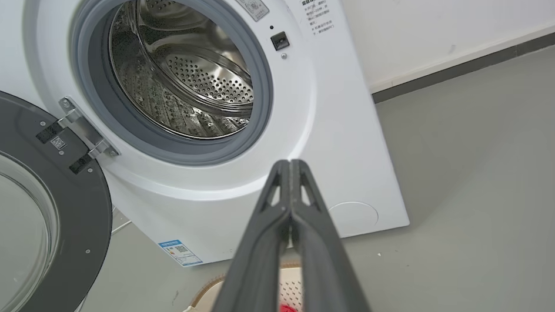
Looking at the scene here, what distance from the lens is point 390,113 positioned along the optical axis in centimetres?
100.8

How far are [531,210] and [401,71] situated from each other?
61.1 cm

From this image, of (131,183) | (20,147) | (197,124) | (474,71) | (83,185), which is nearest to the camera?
(20,147)

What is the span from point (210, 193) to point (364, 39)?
2.346 ft

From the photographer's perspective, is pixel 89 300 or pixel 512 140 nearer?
pixel 512 140

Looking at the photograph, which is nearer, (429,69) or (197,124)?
(197,124)

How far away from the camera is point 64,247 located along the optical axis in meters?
0.517

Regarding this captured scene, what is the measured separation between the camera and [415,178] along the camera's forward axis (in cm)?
74.0

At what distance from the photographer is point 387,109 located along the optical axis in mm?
1031

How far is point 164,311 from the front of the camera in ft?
2.556

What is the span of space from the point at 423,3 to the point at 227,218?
33.56 inches

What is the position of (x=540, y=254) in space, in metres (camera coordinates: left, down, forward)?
(-0.465, 0.175, 0.489)

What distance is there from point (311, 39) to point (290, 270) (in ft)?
1.284

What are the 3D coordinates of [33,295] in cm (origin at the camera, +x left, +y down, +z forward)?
(41.3, 23.7, 48.7)

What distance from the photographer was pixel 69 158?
526 mm

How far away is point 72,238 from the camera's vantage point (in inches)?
20.75

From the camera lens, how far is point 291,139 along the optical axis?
1.719 ft

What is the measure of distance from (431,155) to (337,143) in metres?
0.419

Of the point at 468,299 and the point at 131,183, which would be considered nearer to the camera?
the point at 468,299

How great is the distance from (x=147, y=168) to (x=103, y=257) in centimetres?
19.2

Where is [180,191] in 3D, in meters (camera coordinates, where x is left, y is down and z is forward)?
(0.214, 0.077, 0.640)

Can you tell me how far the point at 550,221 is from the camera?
0.520 m

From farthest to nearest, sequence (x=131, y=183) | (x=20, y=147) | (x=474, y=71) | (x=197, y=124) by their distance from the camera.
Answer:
(x=474, y=71) > (x=197, y=124) > (x=131, y=183) > (x=20, y=147)
